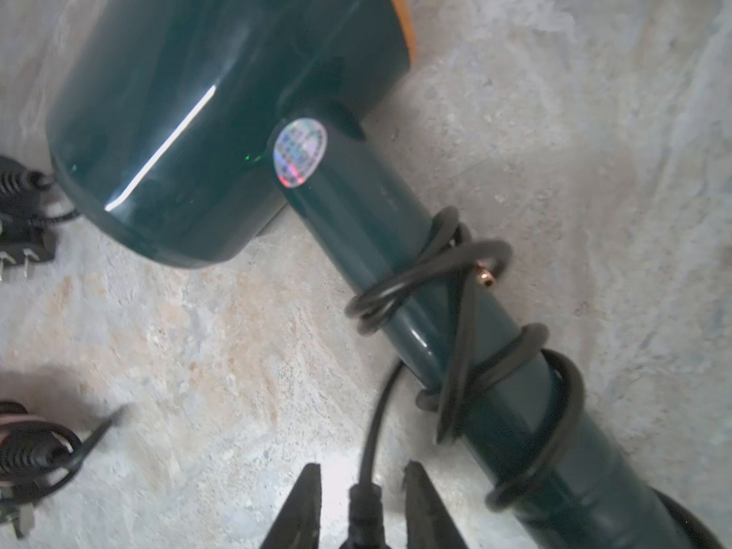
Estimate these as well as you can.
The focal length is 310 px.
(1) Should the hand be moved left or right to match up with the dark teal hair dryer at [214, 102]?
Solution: Left
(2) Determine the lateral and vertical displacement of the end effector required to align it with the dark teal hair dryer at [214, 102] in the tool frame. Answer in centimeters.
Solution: Left by 4.2 centimeters and up by 9.4 centimeters
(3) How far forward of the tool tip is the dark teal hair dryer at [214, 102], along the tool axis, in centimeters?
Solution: Roughly 3.9 centimeters
